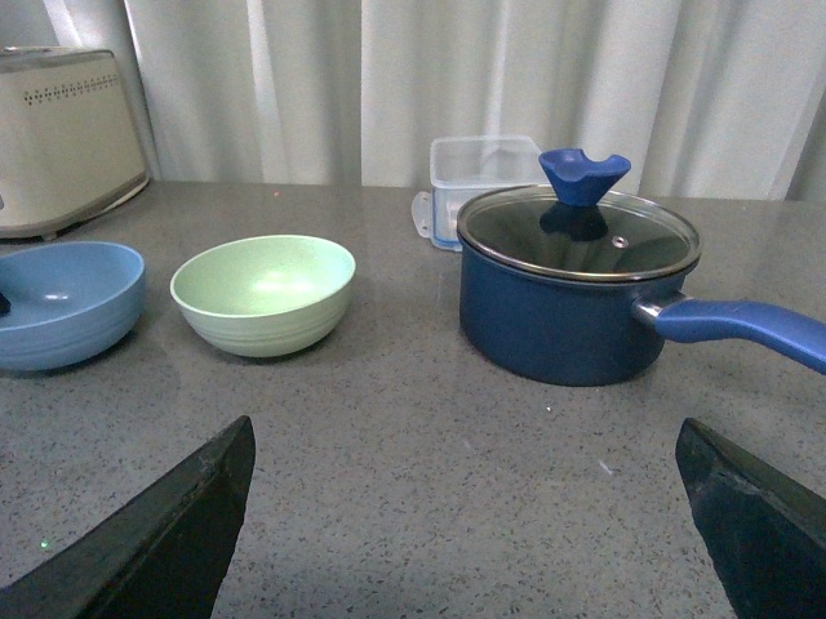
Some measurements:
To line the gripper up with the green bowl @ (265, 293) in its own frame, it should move 5.2 in to the left and 5.0 in down.
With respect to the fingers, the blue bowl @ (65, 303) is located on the left.
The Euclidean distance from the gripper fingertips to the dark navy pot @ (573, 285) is 8.6 in.
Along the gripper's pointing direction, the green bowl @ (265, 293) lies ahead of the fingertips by 11.9 in.
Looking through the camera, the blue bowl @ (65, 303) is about 16.6 in away.
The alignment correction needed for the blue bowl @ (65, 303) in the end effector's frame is 11.7 in to the left and 5.2 in down.
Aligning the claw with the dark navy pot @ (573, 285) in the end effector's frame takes 3.3 in to the right and 2.5 in down.
